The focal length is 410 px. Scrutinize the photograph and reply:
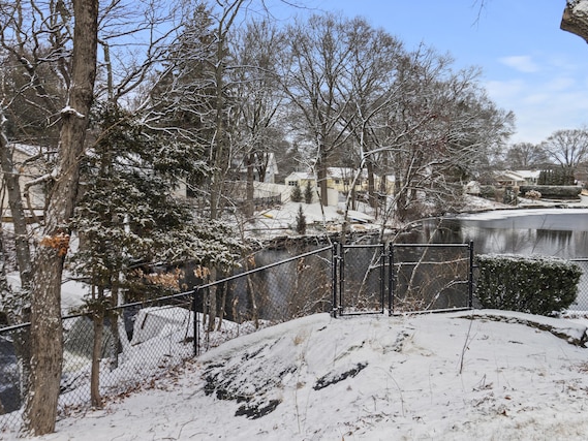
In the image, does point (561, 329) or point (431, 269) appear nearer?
point (561, 329)

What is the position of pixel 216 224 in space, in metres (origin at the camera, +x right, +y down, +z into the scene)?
(-1.02, 0.05, 5.32)

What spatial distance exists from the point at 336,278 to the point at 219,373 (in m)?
1.85

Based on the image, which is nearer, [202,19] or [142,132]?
[142,132]

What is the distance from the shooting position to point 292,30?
17.0 meters

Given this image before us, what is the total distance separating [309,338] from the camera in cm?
458

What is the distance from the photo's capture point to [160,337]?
7680 millimetres

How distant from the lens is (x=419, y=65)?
13207 millimetres

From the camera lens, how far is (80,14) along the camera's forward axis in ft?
12.3

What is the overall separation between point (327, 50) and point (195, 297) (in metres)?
16.3

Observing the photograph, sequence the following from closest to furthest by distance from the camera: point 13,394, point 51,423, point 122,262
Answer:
point 51,423 → point 122,262 → point 13,394

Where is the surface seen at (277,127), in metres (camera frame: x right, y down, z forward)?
(-0.90, -5.07, 22.07)

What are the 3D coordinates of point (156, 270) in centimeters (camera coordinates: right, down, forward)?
(-235, 85, 689)

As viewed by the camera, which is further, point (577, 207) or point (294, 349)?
point (577, 207)

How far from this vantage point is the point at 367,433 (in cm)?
249

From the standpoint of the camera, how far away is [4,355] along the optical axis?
909cm

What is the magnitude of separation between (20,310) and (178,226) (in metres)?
3.11

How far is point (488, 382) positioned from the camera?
2.99 m

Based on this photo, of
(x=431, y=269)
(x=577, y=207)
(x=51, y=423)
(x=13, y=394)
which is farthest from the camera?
(x=577, y=207)

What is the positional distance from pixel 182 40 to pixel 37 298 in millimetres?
6119

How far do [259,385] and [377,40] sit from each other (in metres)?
18.4

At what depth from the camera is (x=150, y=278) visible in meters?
4.87

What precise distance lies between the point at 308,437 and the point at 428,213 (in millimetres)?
10146
